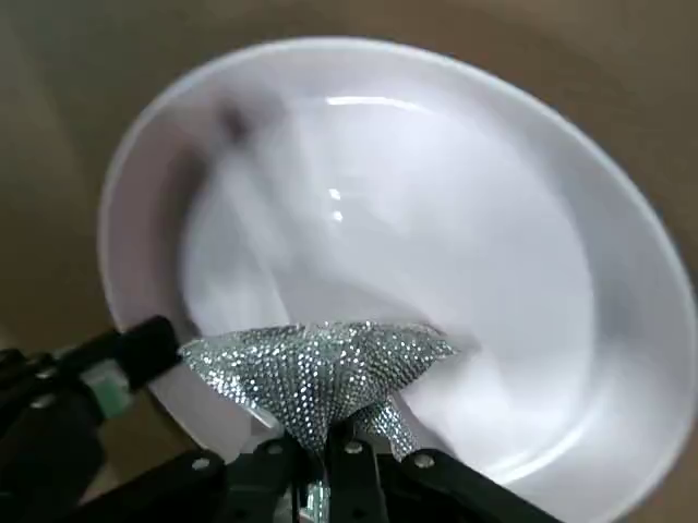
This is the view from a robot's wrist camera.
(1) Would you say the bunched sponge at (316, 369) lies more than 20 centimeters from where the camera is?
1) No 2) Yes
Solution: 1)
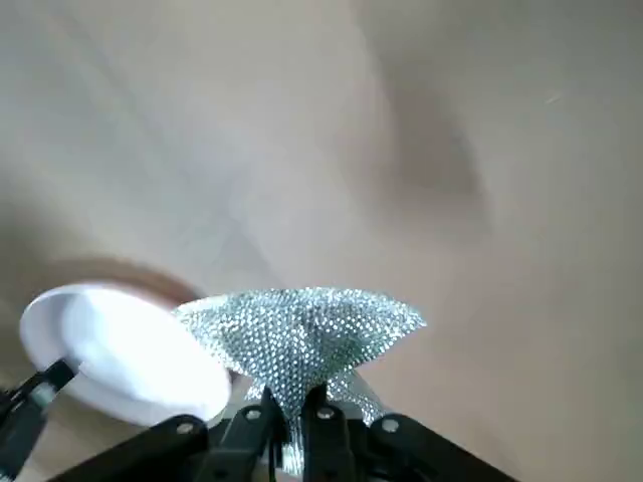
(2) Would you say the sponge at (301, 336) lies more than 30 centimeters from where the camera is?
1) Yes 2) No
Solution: 2)
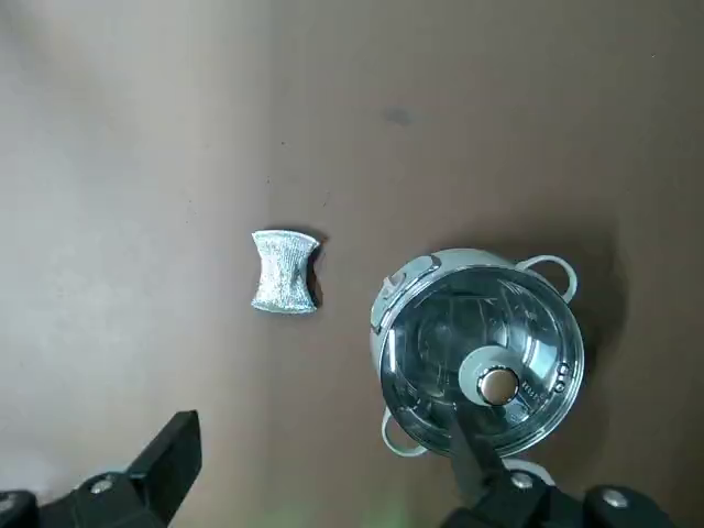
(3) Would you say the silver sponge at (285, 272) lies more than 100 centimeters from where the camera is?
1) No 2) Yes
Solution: 1)
